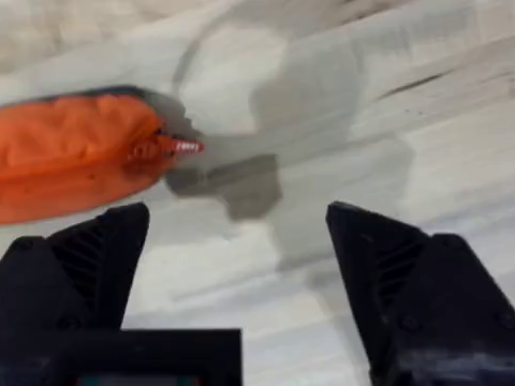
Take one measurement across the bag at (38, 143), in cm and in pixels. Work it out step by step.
Real span ≈ 7.9 cm
Endpoints: (31, 99), (51, 217)
Span in pixels = √((51 − 31)² + (217 − 99)²) = 120 px
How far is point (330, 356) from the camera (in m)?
0.358
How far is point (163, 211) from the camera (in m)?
0.327
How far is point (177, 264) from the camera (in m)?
0.339
